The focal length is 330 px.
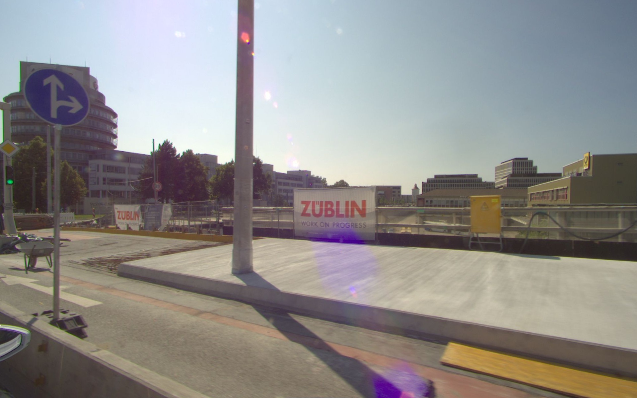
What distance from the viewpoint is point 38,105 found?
3382 mm

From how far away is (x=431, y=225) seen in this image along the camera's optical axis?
9.80 m

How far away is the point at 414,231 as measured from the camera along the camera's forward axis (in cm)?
1006

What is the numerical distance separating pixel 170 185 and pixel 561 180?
9276cm

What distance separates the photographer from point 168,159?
6721cm

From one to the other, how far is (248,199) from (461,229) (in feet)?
20.5

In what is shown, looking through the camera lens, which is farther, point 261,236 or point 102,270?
point 261,236

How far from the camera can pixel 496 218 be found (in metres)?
8.54

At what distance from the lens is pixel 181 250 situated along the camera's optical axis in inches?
406

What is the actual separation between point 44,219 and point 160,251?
73.7 ft

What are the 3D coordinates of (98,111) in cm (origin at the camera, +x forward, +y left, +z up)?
(373, 253, 102)

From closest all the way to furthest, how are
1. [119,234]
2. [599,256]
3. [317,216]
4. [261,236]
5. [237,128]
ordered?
[237,128] → [599,256] → [317,216] → [261,236] → [119,234]

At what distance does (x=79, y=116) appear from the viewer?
3.68 meters

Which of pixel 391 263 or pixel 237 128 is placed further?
pixel 391 263

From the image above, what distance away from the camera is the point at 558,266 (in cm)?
667

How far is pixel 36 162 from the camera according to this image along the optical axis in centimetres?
5639

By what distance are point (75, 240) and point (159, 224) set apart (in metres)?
5.27

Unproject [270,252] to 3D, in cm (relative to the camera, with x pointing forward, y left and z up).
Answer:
(897, 133, -125)

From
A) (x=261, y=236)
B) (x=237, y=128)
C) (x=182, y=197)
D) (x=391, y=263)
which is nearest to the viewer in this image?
(x=237, y=128)

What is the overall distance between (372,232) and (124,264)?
707 centimetres

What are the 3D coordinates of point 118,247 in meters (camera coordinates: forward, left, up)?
(12.31, 7.56, -1.54)

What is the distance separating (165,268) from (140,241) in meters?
8.00

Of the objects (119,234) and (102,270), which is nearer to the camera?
(102,270)
